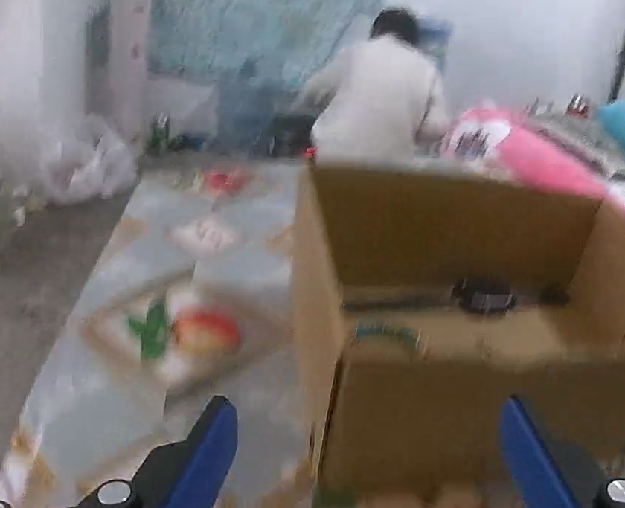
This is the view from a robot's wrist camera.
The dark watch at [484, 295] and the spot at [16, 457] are thirty-nine centimetres apart.
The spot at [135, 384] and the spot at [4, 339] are ninety-three centimetres apart.
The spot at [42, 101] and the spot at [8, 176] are thirty-five centimetres apart.
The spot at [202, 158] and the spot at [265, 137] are thirty-two centimetres apart.
